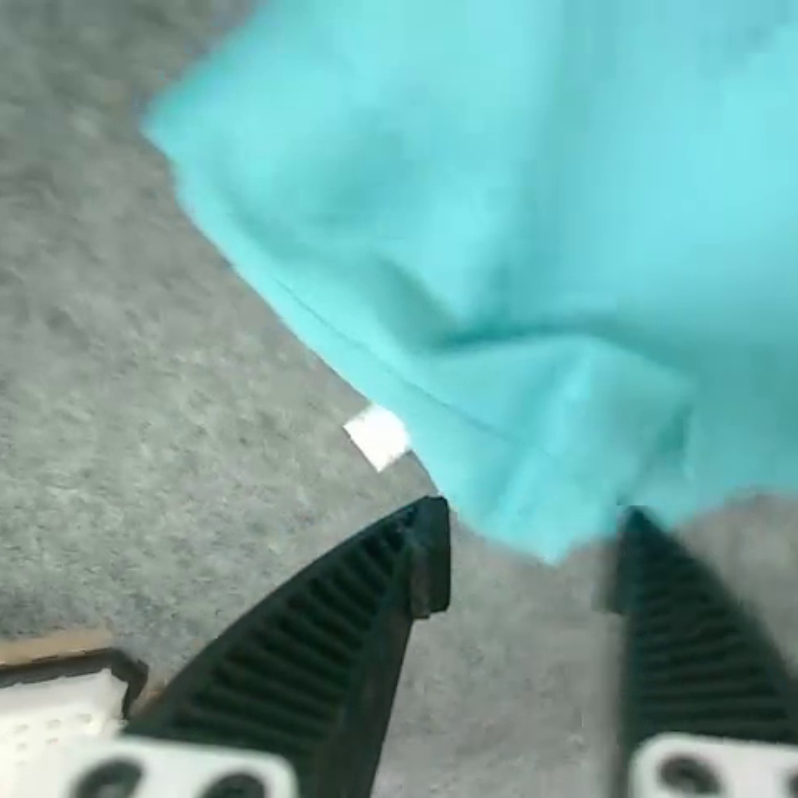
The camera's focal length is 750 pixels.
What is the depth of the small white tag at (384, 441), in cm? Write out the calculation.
Actual size: about 1.7 cm
Endpoints: (363, 412), (396, 458)
Apparent size = sqrt((396 - 363)^2 + (458 - 412)^2) = 57 px
Distance from the camera = focal length * actual size / apparent size = 750 * 1.7 / 57 = 22.4 cm
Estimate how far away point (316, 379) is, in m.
0.22
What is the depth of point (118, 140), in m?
0.19
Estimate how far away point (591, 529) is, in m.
0.23
